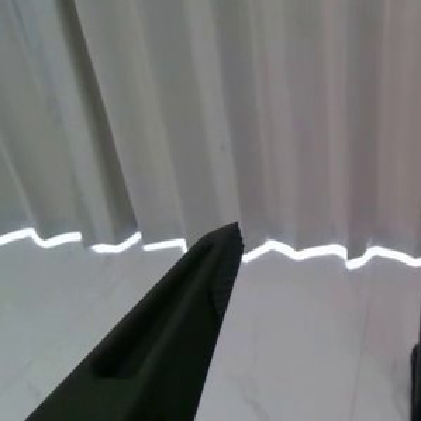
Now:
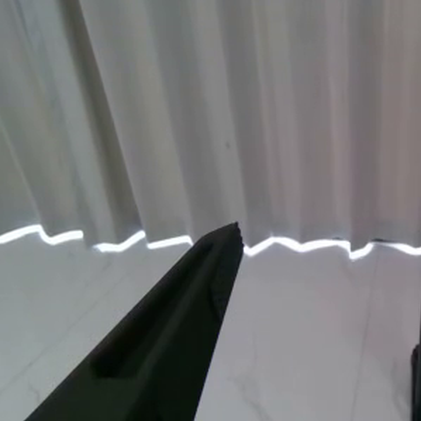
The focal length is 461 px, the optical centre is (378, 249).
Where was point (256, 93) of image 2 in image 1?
[256, 93]
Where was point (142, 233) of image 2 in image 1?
[139, 234]
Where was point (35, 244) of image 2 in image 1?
[28, 247]
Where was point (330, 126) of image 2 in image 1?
[329, 125]
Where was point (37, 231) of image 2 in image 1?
[29, 235]
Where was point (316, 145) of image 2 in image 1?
[315, 145]
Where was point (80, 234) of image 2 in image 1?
[78, 235]
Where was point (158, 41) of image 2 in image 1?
[157, 40]
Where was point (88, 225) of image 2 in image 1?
[85, 227]
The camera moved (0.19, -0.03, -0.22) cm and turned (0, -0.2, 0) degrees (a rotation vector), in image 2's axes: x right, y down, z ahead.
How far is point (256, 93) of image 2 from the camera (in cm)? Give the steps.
In image 1: (256, 93)
Lens distortion: small
Without the rotation = (256, 93) rotated by (0, 0.2, 0) degrees = (258, 93)
Shift in x = 258 - 256 = 2 px, too small to triangulate
Depth ~ 128.0 cm
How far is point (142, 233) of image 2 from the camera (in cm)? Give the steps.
In image 1: (139, 234)
Lens distortion: small
Without the rotation = (139, 234) rotated by (0, 0.2, 0) degrees = (141, 234)
Shift in x = 141 - 142 = -1 px, too small to triangulate
Depth ~ 154.9 cm
